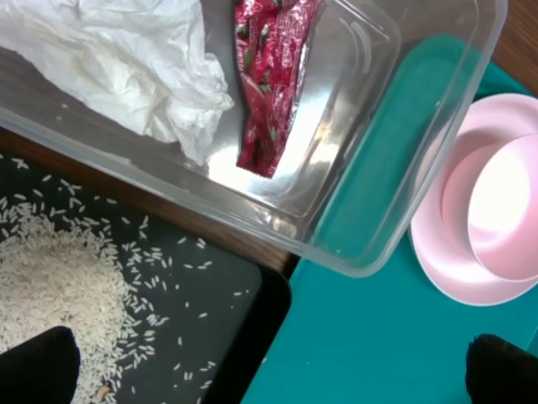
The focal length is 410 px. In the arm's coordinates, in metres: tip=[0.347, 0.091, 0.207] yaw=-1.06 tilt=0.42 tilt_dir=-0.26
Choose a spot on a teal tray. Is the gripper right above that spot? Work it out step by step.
Teal tray: pixel (364, 368)
Spot straight below the gripper: (188, 209)
Gap right in the picture ≈ 0.152 m
Gap up in the picture ≈ -0.153 m
Picture right, in the arm's axes = (cos(yaw), sin(yaw)) = (cos(-1.06), sin(-1.06)) = (0.489, -0.872)
Picture up, in the arm's axes = (-sin(yaw), cos(yaw)) = (0.872, 0.489)
Move = gap right · picture right + gap up · picture up = 0.152 · (0.489, -0.872) + (-0.153) · (0.872, 0.489) = (-0.059, -0.207) m
Target = tip + move = (0.347, 0.091) + (-0.059, -0.207) = (0.288, -0.116) m
Length of the move = √((-0.059)² + (-0.207)²) = 0.215 m
Lined up (within 0.02 m)? 0.215 ≥ 0.02, so no
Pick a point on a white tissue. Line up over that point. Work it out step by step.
White tissue: pixel (107, 33)
Spot straight below the gripper: (188, 209)
Gap right in the picture ≈ -0.046 m
Gap up in the picture ≈ 0.110 m
Picture right, in the arm's axes = (cos(yaw), sin(yaw)) = (cos(-1.06), sin(-1.06)) = (0.489, -0.872)
Picture up, in the arm's axes = (-sin(yaw), cos(yaw)) = (0.872, 0.489)
Move = gap right · picture right + gap up · picture up = -0.046 · (0.489, -0.872) + 0.110 · (0.872, 0.489) = (0.073, 0.094) m
Target = tip + move = (0.347, 0.091) + (0.073, 0.094) = (0.420, 0.185) m
Length of the move = √(0.073² + 0.094²) = 0.119 m
Lined up already (within 0.02 m)? 0.119 ≥ 0.02, so no
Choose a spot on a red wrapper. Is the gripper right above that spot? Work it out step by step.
Red wrapper: pixel (277, 9)
Spot straight below the gripper: (188, 209)
Gap right in the picture ≈ 0.055 m
Gap up in the picture ≈ 0.131 m
Picture right, in the arm's axes = (cos(yaw), sin(yaw)) = (cos(-1.06), sin(-1.06)) = (0.489, -0.872)
Picture up, in the arm's axes = (-sin(yaw), cos(yaw)) = (0.872, 0.489)
Move = gap right · picture right + gap up · picture up = 0.055 · (0.489, -0.872) + 0.131 · (0.872, 0.489) = (0.141, 0.016) m
Target = tip + move = (0.347, 0.091) + (0.141, 0.016) = (0.488, 0.107) m
Length of the move = √(0.141² + 0.016²) = 0.142 m
Lined up (within 0.02 m)? 0.142 ≥ 0.02, so no
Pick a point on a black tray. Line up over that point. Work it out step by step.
Black tray: pixel (227, 338)
Spot straight below the gripper: (188, 209)
Gap right in the picture ≈ 0.029 m
Gap up in the picture ≈ -0.107 m
Picture right, in the arm's axes = (cos(yaw), sin(yaw)) = (cos(-1.06), sin(-1.06)) = (0.489, -0.872)
Picture up, in the arm's axes = (-sin(yaw), cos(yaw)) = (0.872, 0.489)
Move = gap right · picture right + gap up · picture up = 0.029 · (0.489, -0.872) + (-0.107) · (0.872, 0.489) = (-0.079, -0.078) m
Target = tip + move = (0.347, 0.091) + (-0.079, -0.078) = (0.268, 0.013) m
Length of the move = √((-0.079)² + (-0.078)²) = 0.111 m
Lined up already (within 0.02 m)? 0.111 ≥ 0.02, so no
